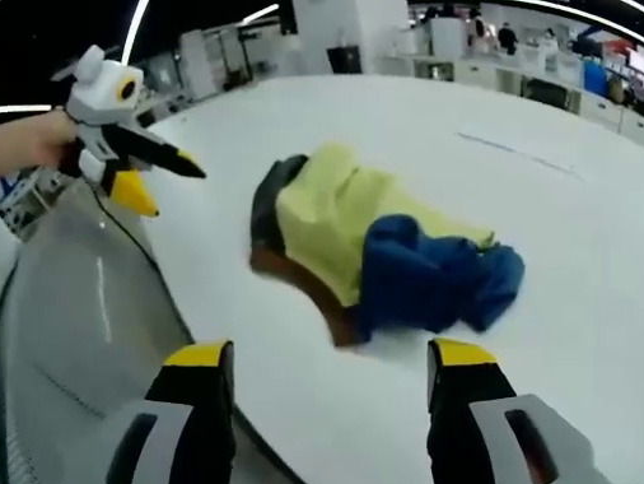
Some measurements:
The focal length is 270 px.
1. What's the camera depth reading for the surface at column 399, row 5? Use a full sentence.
Relative to the camera, the surface at column 399, row 5 sits at a depth of 88.5 inches.
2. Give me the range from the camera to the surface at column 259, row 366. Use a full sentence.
In this image, the depth of the surface at column 259, row 366 is roughly 8.0 inches.
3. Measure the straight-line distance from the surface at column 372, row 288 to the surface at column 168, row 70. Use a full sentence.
The distance of the surface at column 372, row 288 from the surface at column 168, row 70 is about 283.1 inches.
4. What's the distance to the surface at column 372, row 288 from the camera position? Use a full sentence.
The camera's distance to the surface at column 372, row 288 comes out to 7.3 inches.
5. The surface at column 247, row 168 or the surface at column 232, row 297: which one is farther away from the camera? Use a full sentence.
Checking the surface at column 247, row 168 against the surface at column 232, row 297, the farther from the camera turns out to be the surface at column 247, row 168.
